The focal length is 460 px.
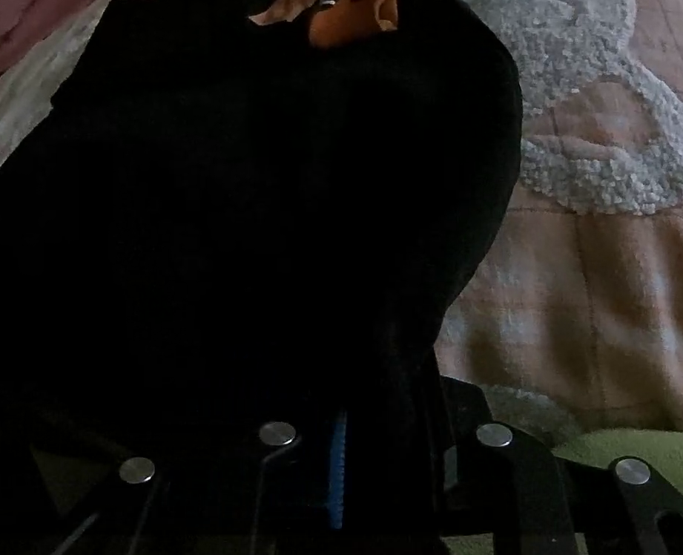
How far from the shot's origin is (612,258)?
0.14m

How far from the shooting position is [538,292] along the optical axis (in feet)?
0.48

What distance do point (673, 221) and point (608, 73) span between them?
86 millimetres

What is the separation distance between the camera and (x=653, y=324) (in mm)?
126

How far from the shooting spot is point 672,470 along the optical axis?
0.10 m

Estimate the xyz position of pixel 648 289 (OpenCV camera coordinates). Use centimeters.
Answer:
(10.3, 0.6, 13.0)

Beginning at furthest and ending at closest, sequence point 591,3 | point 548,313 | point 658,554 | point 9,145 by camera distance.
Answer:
point 9,145, point 591,3, point 548,313, point 658,554

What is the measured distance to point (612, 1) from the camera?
19.8cm

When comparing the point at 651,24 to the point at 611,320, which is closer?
the point at 611,320

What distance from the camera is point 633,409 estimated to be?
0.12 m

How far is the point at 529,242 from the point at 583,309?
3.2 cm

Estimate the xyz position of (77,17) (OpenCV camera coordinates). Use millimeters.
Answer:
(-545, -494, 687)

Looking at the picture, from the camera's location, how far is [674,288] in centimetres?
12.6

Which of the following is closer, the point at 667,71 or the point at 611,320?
the point at 611,320

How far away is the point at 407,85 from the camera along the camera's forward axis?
18.8cm

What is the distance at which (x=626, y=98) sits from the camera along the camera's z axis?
162 mm

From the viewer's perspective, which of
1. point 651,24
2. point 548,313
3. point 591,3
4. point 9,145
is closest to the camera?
point 548,313

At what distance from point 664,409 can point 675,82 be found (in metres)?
0.15

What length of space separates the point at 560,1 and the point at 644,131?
119mm

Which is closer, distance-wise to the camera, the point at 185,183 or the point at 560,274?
the point at 560,274

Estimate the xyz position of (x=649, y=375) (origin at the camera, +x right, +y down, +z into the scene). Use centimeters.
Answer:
(10.0, 3.5, 12.3)

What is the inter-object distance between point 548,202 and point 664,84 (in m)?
0.09
